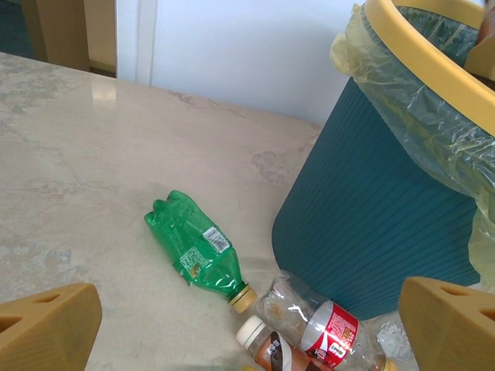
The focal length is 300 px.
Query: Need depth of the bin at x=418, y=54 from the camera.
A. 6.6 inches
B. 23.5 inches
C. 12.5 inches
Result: A. 6.6 inches
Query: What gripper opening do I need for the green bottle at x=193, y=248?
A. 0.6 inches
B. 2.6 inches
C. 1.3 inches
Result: B. 2.6 inches
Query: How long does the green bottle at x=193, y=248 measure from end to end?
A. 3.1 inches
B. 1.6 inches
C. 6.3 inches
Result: C. 6.3 inches
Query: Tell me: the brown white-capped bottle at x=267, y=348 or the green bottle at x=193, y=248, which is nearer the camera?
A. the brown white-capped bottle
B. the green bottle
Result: A. the brown white-capped bottle
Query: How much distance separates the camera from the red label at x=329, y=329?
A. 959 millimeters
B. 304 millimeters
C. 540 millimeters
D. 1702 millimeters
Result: B. 304 millimeters
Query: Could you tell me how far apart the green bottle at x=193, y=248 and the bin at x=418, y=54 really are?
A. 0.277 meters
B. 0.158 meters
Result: A. 0.277 meters
